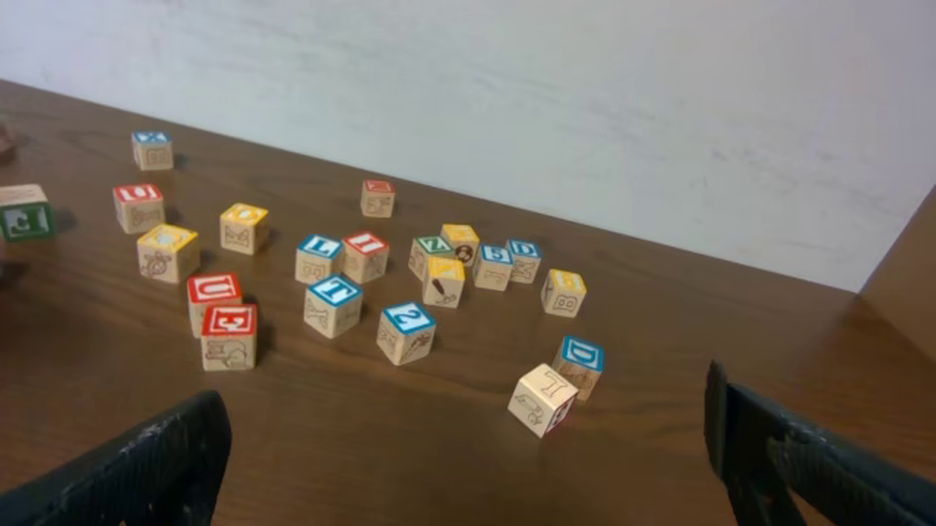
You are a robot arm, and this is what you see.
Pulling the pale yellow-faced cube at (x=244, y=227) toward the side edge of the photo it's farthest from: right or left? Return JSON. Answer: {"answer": "right"}
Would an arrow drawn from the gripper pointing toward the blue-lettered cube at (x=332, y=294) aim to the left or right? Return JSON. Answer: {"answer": "left"}
